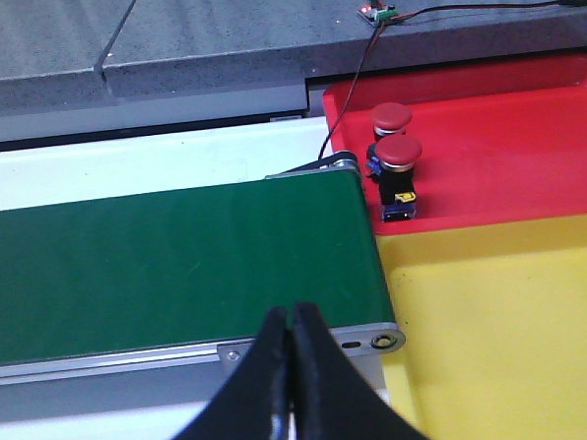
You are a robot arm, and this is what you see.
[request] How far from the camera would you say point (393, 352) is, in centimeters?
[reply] 32.6 centimeters.
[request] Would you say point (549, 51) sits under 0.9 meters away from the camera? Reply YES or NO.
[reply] YES.
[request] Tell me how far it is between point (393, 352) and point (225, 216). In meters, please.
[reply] 0.158 meters.
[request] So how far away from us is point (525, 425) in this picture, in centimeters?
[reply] 30.9 centimeters.
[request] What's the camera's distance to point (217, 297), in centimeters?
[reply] 32.1 centimeters.
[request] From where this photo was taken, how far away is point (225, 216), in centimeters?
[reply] 37.4 centimeters.
